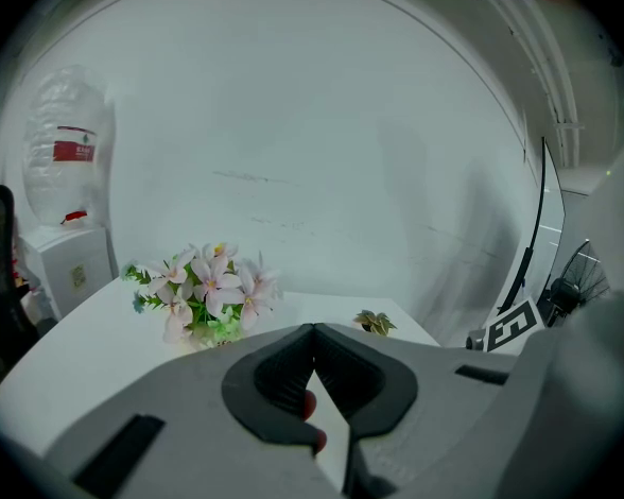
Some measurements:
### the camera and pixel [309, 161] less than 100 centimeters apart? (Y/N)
Y.

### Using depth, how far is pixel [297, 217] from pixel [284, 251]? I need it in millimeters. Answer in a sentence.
Between pixel [297, 217] and pixel [284, 251], the distance is 112 millimeters.

